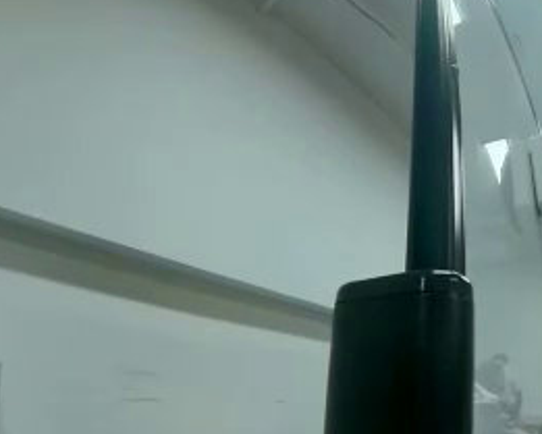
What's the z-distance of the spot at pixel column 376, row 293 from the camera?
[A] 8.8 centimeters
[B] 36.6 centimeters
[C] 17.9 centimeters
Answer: [A]
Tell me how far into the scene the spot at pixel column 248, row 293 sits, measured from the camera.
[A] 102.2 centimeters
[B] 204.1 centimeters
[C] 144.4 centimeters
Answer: [C]
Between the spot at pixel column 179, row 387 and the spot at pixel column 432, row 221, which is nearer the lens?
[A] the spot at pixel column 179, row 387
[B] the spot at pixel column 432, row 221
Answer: [B]
